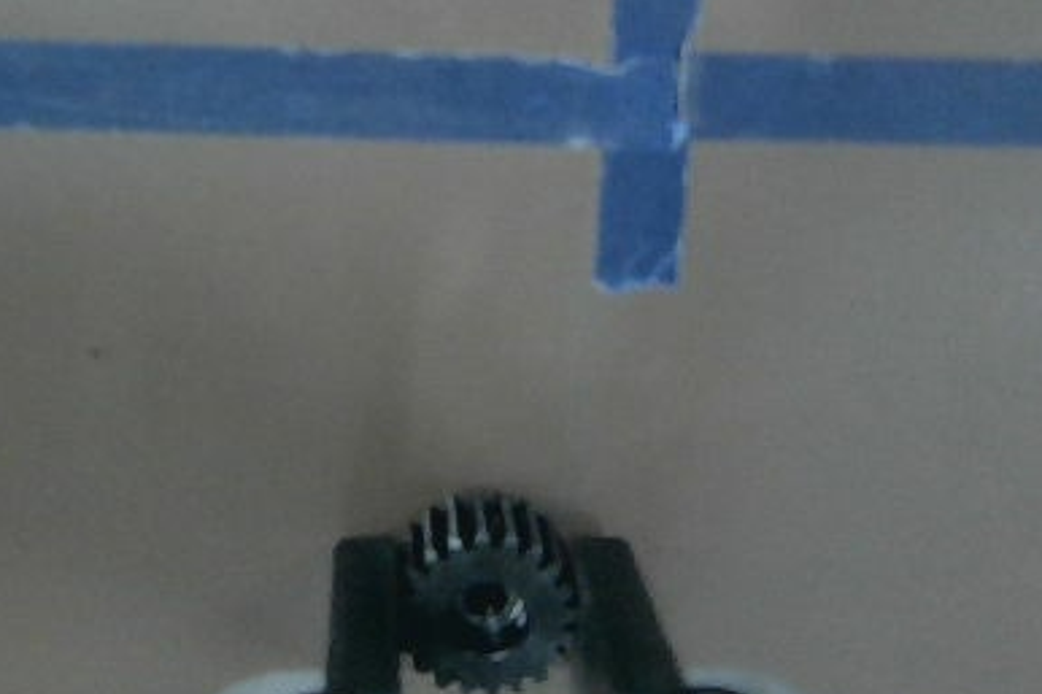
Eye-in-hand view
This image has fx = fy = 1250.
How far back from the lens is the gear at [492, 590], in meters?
Roughly 0.144 m
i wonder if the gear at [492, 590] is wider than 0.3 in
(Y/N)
Y
